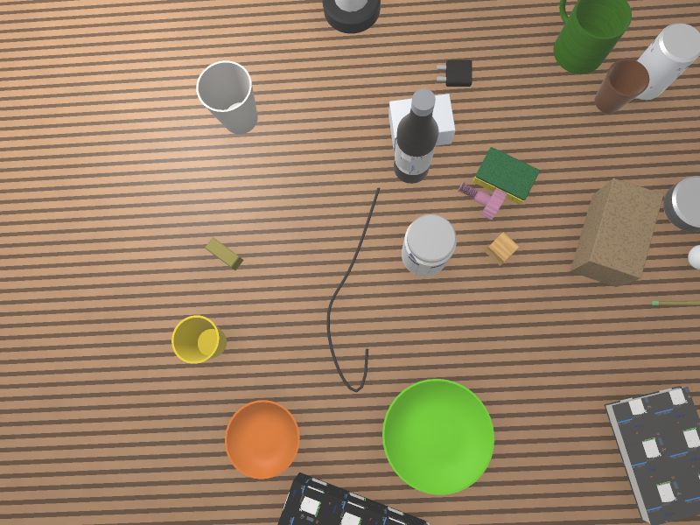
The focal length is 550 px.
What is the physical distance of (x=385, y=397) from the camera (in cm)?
85.1

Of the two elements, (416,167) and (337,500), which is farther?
(416,167)

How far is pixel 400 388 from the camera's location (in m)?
0.853

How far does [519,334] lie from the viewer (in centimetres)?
86.2

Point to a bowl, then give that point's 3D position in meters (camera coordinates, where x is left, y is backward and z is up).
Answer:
(262, 439), at (0.135, -0.842, -0.273)

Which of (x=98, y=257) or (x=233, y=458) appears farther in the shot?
(x=98, y=257)

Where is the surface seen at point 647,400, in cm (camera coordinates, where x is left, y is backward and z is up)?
(-43.8, -80.7, -20.3)

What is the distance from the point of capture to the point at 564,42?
2.977 ft

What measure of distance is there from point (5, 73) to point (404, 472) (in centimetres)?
98.1

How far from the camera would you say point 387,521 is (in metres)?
0.750

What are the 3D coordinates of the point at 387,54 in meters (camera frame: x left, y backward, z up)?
(-0.066, -0.969, 0.368)

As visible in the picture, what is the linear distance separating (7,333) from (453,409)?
731mm

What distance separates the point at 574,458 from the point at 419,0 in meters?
0.814

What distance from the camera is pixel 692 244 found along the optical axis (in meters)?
0.879

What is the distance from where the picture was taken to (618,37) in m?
0.852

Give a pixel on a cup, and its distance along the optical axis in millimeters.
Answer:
(227, 94), 929 millimeters

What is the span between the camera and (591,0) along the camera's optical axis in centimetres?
88.6

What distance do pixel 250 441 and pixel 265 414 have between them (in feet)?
0.152
